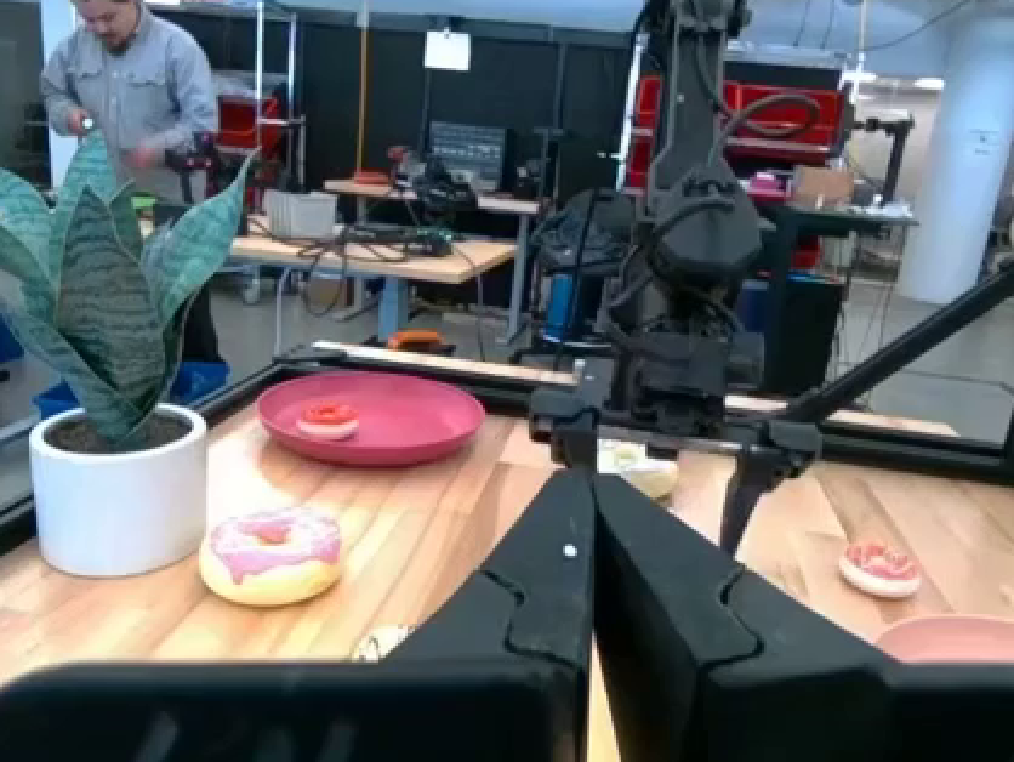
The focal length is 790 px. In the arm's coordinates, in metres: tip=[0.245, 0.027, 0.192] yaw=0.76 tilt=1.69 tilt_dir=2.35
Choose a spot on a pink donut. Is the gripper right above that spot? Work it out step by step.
Pink donut: at (275, 549)
Spot straight below the gripper: below the image
Offset right in the image: about -0.130 m
Offset up in the image: about 0.306 m
Image right, in the arm's axes = (cos(yaw), sin(yaw)) = (cos(0.76), sin(0.76)) = (0.725, 0.689)
Image up, in the arm's axes = (-sin(yaw), cos(yaw)) = (-0.689, 0.725)
Move = offset right * image right + offset up * image up = -0.130 * (0.725, 0.689) + 0.306 * (-0.689, 0.725) = (-0.305, 0.132) m
Goal = tip + move = (0.245, 0.027) + (-0.305, 0.132) = (-0.060, 0.159) m
Distance to move = sqrt((-0.305)^2 + 0.132^2) = 0.332 m
Lined up (within 0.02 m)? 0.332 >= 0.02, so no
